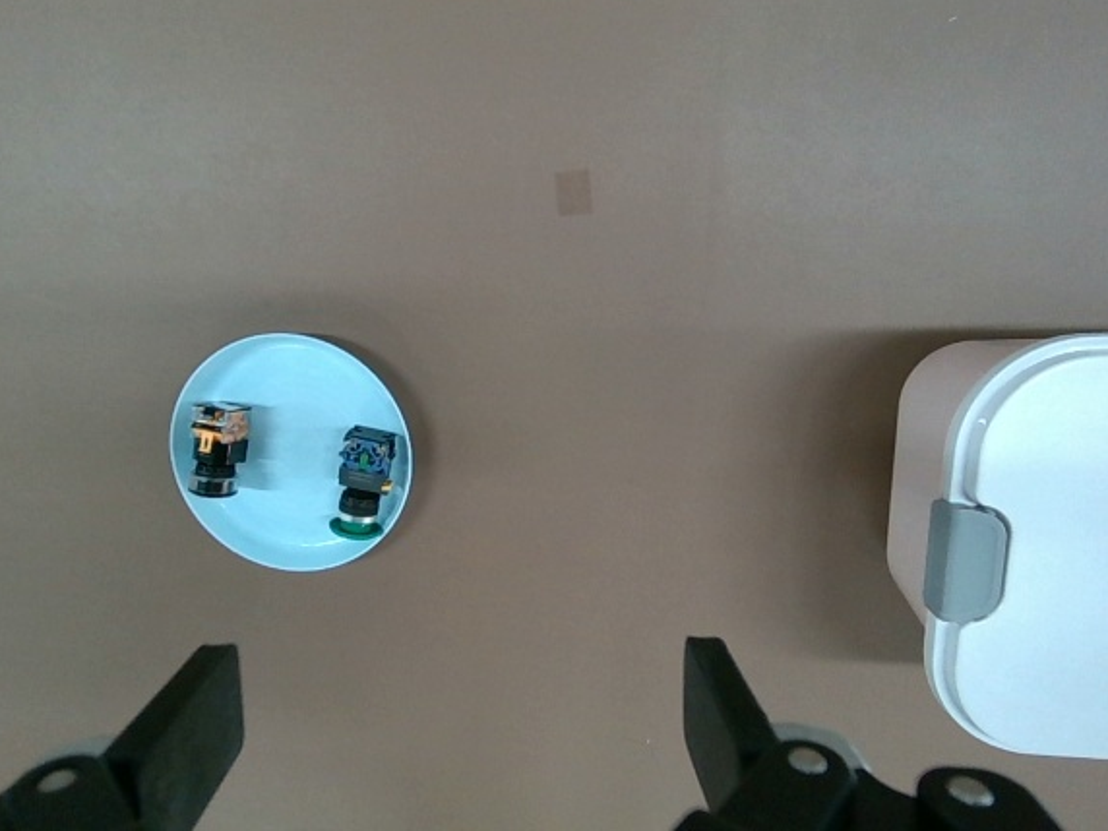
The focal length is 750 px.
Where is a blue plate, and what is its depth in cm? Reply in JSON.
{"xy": [305, 386], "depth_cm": 55.3}
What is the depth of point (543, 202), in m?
0.515
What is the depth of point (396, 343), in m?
0.544
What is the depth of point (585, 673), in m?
0.587
